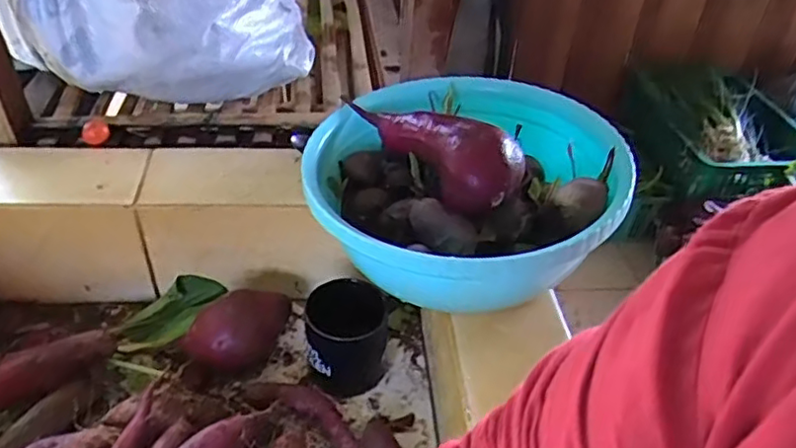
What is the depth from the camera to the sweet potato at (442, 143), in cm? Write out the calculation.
Edges: (343, 97), (470, 215)
Physical size across the line of sight ≈ 15.9 cm
Size in the image = √((470 − 343)² + (215 − 97)²) = 173 px
Focal length ≈ 640 px
Depth = focal length × physical size ÷ size in the image = 640 × 15.9 ÷ 173 = 58.8 cm
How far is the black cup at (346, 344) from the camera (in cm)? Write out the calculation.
Edges: (346, 278), (346, 397)
Physical size across the line of sight ≈ 12.3 cm
Size in the image = 397 − 278 = 119 px
Depth = focal length × physical size ÷ size in the image = 640 × 12.3 ÷ 119 = 66.2 cm
